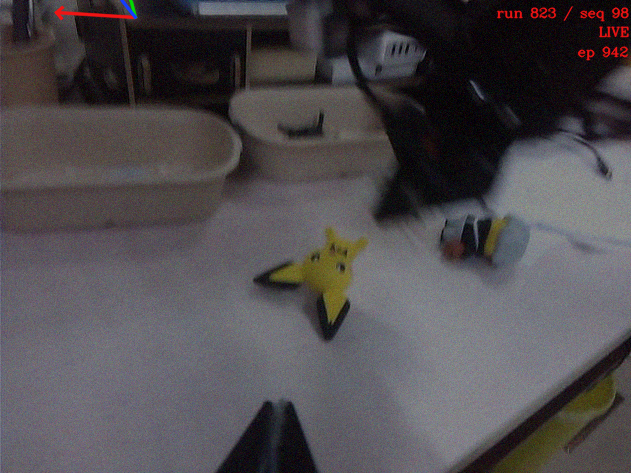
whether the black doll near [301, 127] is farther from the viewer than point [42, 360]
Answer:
yes
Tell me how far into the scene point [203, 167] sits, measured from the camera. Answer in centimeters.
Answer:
39 cm
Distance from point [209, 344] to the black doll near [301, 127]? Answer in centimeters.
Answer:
28 cm
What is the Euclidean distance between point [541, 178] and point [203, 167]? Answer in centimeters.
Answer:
35 cm
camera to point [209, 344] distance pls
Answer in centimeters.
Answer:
26 cm
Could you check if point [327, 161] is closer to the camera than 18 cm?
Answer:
no
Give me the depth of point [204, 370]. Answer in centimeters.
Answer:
24 cm
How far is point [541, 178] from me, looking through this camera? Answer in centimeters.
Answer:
48 cm
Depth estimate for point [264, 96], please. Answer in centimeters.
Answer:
43 cm
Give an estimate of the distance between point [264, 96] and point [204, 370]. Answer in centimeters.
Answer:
28 cm
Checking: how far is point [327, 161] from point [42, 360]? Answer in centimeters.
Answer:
26 cm
